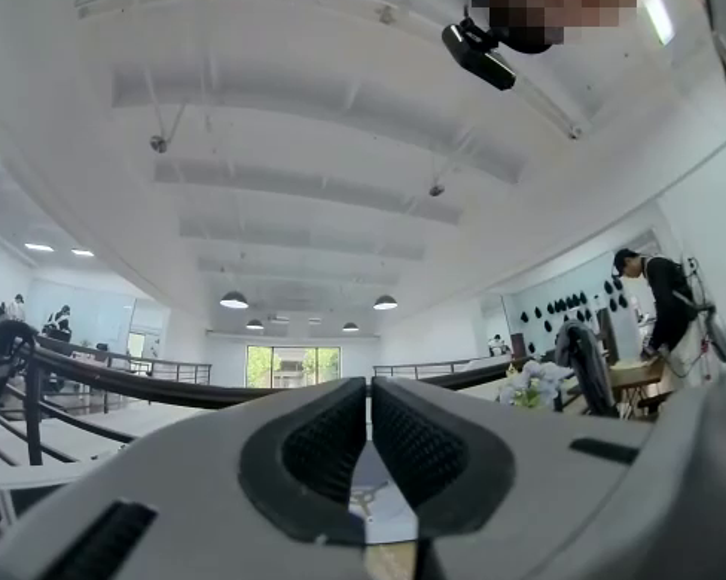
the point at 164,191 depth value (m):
2.8
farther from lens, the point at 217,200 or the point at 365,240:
point at 365,240
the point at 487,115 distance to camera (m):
2.0
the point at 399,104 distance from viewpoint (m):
2.0
